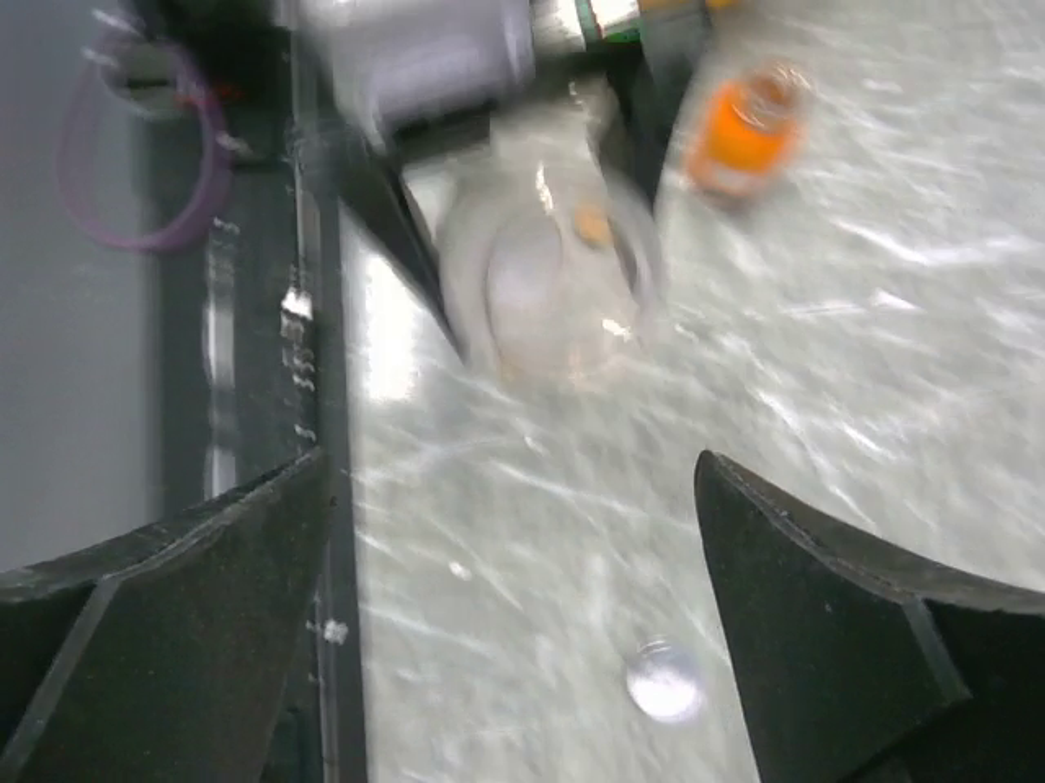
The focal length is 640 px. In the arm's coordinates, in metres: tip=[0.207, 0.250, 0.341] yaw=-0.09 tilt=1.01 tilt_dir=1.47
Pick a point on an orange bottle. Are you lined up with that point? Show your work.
Orange bottle: at (748, 137)
Where the gripper would land if it went straight down: (525, 472)
Gap right in the image ≈ 0.145 m
Gap up in the image ≈ 0.216 m
Image right, in the arm's axes = (cos(yaw), sin(yaw)) = (cos(-0.09), sin(-0.09)) = (0.996, -0.090)
Image up, in the arm's axes = (-sin(yaw), cos(yaw)) = (0.090, 0.996)
Move = gap right × image right + gap up × image up = 0.145 × (0.996, -0.090) + 0.216 × (0.090, 0.996) = (0.164, 0.202) m
Goal = tip + move = (0.207, 0.250) + (0.164, 0.202) = (0.371, 0.452) m
Distance to move = √(0.164² + 0.202²) = 0.260 m
Lined up (within 0.02 m)? 0.260 ≥ 0.02, so no
